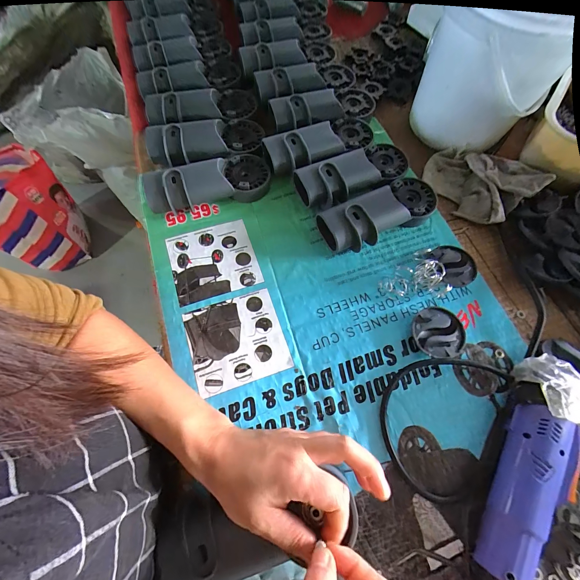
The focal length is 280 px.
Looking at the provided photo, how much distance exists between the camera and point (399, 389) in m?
0.30

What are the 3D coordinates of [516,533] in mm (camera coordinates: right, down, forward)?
(183, 197, 225)

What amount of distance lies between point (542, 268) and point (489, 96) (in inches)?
8.69

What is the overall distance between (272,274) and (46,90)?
941mm

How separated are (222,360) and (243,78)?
44.1 cm

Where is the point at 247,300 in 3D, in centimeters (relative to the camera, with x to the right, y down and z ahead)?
(-5.1, 1.3, 33.8)

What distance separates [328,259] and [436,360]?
168mm

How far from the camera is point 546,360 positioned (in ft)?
0.93

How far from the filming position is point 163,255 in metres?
0.36

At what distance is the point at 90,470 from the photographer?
178 millimetres

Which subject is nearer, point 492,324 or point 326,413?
point 326,413

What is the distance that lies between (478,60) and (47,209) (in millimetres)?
1227

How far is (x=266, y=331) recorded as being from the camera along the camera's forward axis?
32.4 cm

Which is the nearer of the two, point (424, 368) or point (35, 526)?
point (35, 526)

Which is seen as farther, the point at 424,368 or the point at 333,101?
the point at 333,101

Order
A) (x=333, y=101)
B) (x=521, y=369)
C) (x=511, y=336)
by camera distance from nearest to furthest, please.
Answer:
(x=521, y=369), (x=511, y=336), (x=333, y=101)

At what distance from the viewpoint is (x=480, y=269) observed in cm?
35.4

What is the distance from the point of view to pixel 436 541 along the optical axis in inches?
10.07

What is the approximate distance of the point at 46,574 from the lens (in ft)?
0.36

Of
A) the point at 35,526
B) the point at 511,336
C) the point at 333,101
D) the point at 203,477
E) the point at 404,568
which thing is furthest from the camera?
the point at 333,101

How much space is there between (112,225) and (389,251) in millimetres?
1258

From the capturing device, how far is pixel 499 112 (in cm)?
35.3

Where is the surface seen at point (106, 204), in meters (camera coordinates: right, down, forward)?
(-0.784, -0.365, 1.191)
